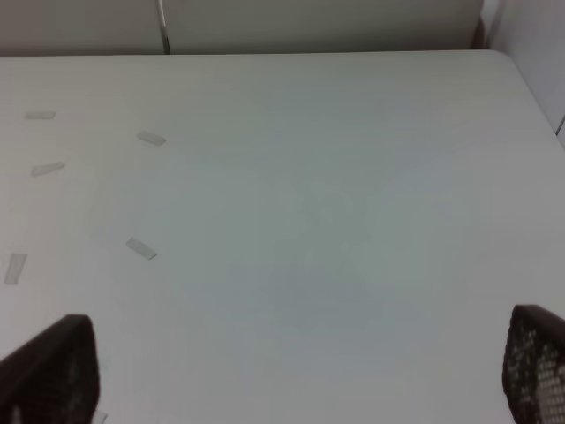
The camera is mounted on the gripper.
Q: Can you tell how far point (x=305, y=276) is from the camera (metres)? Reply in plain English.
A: The depth of point (x=305, y=276) is 0.449m.
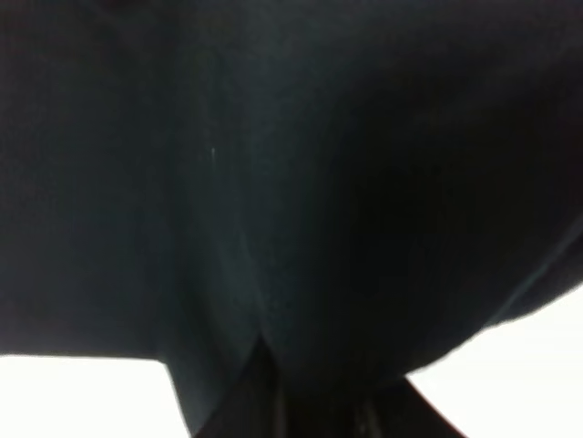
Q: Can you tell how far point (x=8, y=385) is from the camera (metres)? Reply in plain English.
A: The depth of point (x=8, y=385) is 0.234m.
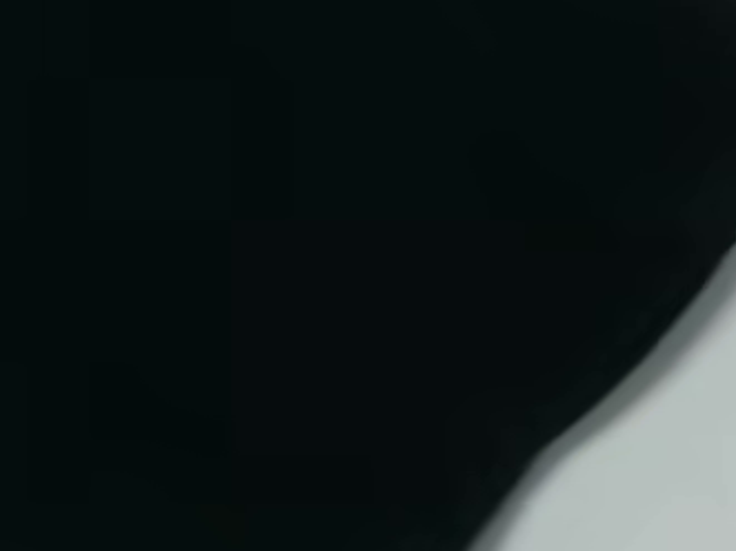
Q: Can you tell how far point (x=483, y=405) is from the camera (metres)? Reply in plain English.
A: The depth of point (x=483, y=405) is 0.305m.
